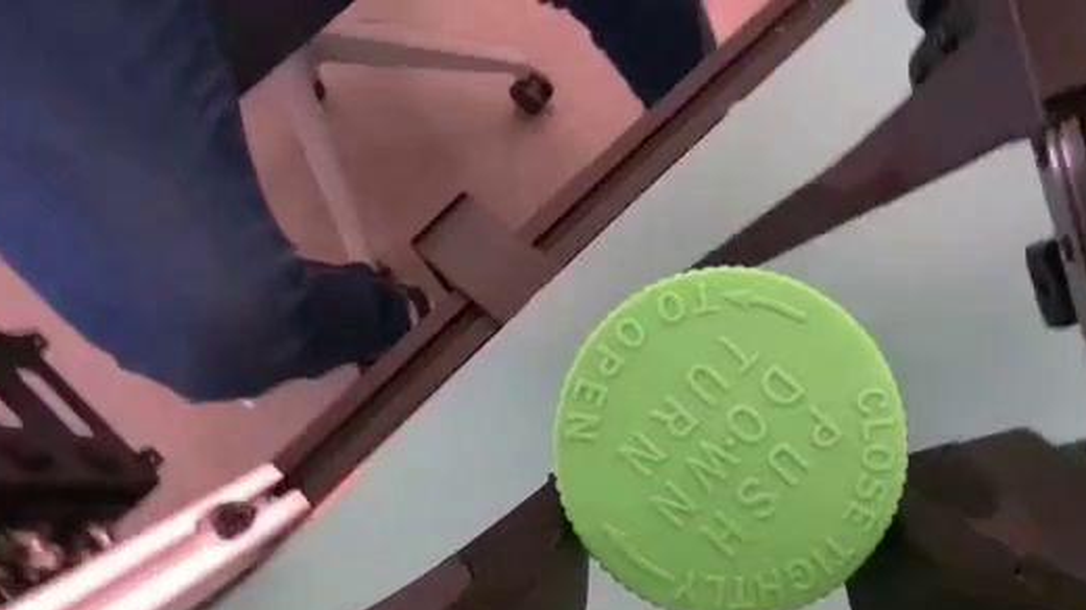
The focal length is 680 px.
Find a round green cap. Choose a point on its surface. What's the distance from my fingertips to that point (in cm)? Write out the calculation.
Where the fingertips would meet: pixel (709, 493), depth ≈ 10.9 cm
Round green cap: pixel (732, 425), depth ≈ 8.2 cm
Ahead = object depth − fingertip depth = 8.2 − 10.9 = -2.7 cm
Right of the fingertips ≈ 0.0 cm
Down from the fingertips ≈ -1.3 cm
Straight-line distance = √(ahead² + right² + down²) = √((-2.7)² + 0.0² + (-1.3)²) = 3.0 cm
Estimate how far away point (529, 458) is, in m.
0.203
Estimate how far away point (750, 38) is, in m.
0.233
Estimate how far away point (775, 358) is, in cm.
8.2
